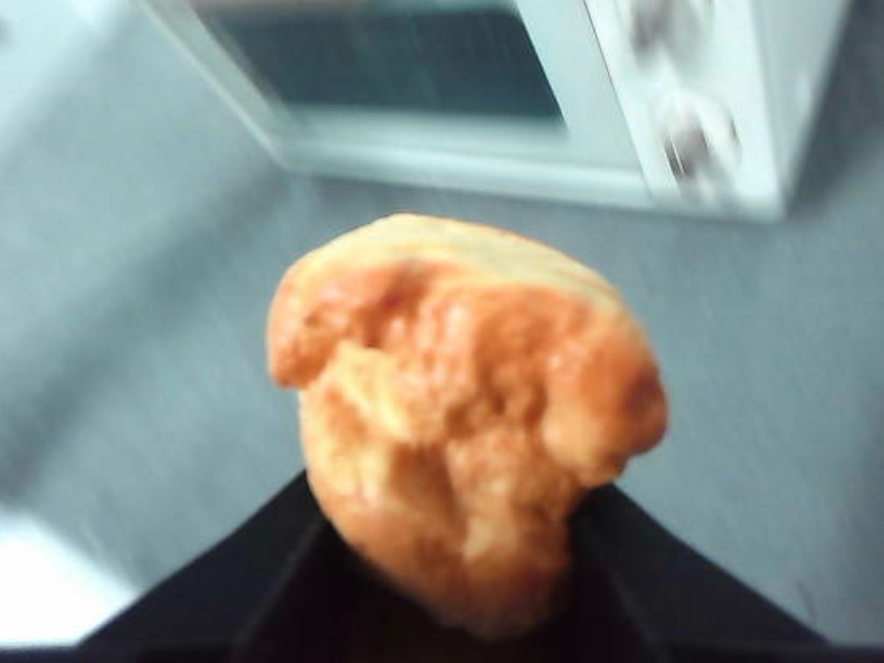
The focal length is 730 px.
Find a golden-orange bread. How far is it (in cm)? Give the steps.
Location: (467, 396)
Edges: (275, 294), (587, 490)
Span in the image = √((587 - 275)² + (490 - 294)²) = 368 px
Actual span ≈ 4.4 cm
Distance = focal length · actual span / span in the image = 730 · 4.4 / 368 = 8.7 cm
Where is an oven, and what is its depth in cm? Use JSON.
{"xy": [563, 34], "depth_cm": 31.3}
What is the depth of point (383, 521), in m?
0.078
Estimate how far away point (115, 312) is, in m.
0.579
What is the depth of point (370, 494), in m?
0.080
